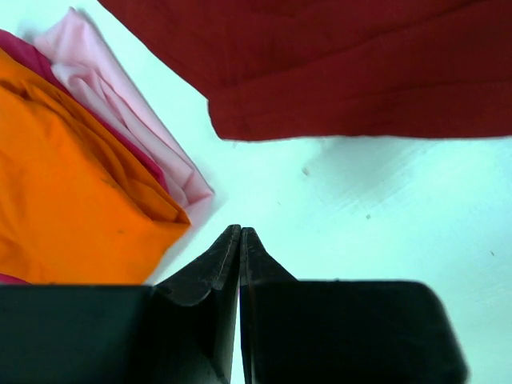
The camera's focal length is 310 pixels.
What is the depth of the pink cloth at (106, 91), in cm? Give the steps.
Actual span ≈ 19.9 cm
Endpoints: (54, 26), (195, 203)
Span in the image = sqrt((195 - 54)^2 + (203 - 26)^2) = 226 px
Distance = focal length * actual span / span in the image = 310 * 19.9 / 226 = 27.3 cm
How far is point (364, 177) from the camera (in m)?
0.245
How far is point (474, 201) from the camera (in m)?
0.226
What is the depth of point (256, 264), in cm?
9.6
